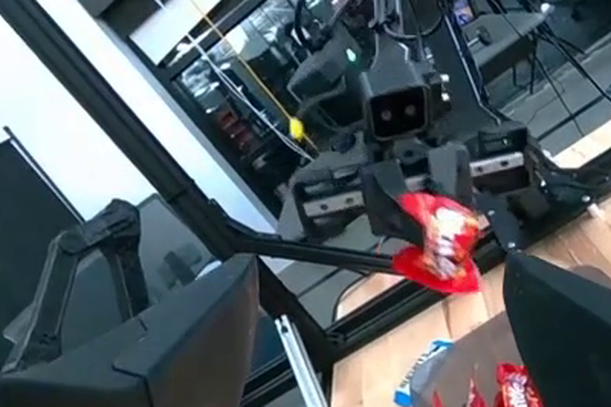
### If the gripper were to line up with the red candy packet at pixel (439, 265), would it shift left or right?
right

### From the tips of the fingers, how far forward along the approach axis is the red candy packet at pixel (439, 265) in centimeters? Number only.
15.1

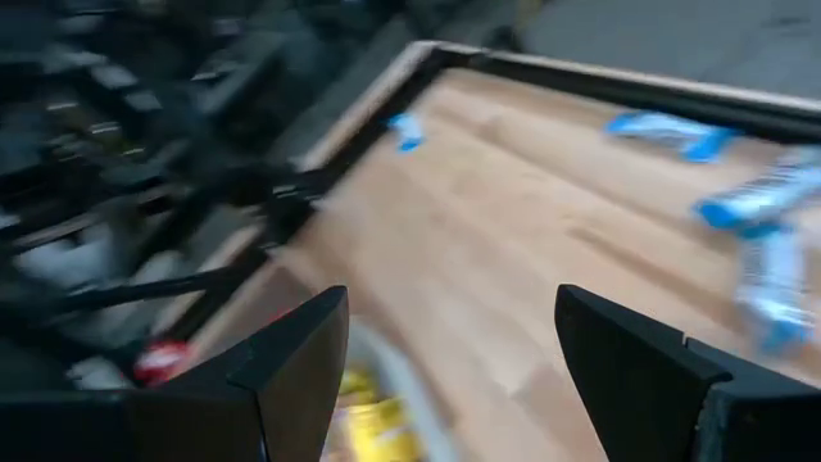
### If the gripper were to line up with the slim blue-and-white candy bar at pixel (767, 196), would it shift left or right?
right

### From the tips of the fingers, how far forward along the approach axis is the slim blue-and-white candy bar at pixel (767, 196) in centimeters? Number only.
17.4

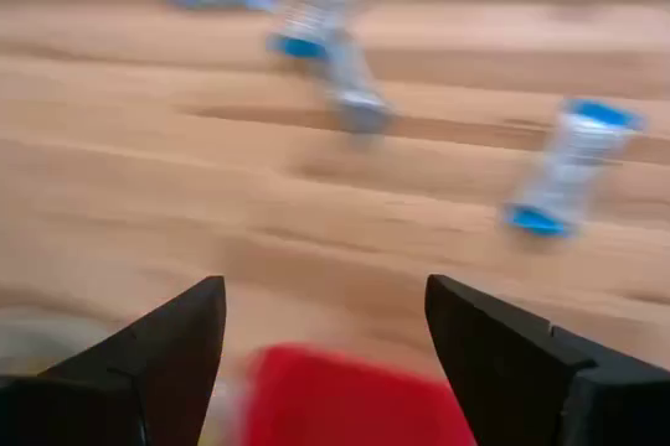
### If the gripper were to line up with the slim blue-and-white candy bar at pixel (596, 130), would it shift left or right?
right

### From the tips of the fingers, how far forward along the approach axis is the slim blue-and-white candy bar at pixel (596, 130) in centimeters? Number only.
17.6

